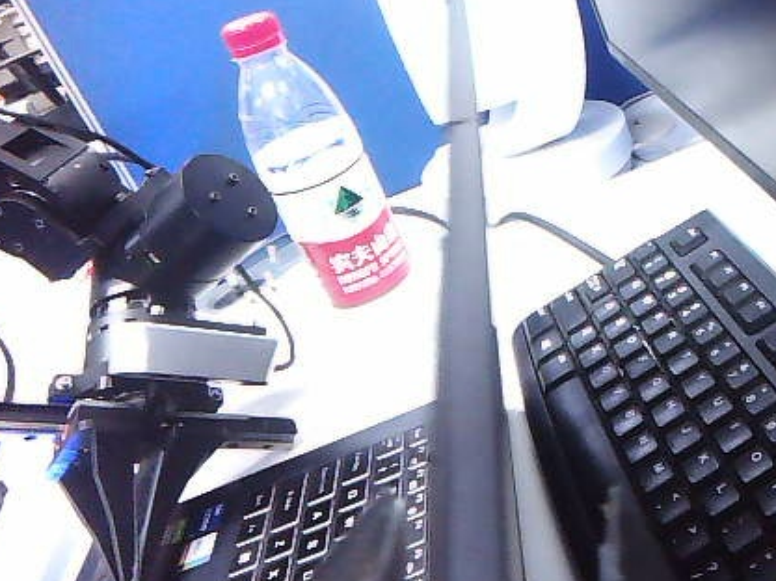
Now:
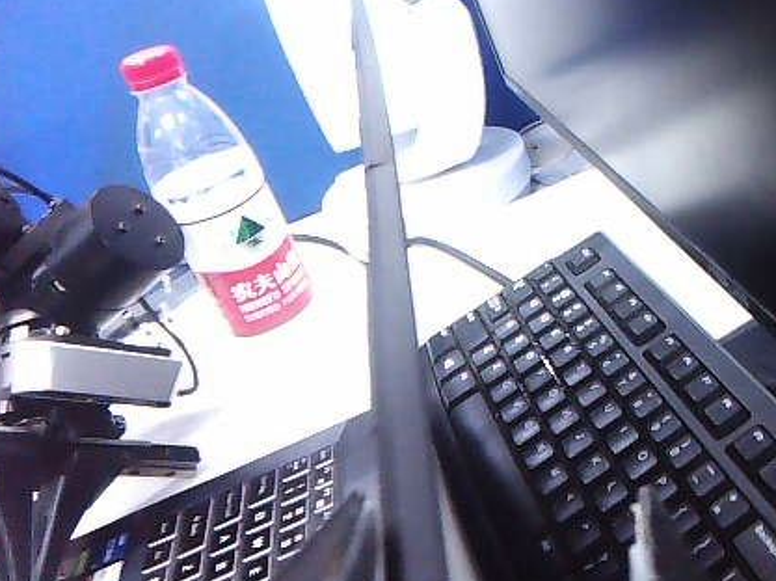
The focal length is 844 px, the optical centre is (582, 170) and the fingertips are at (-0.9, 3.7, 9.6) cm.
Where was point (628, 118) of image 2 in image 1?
[743, 88]
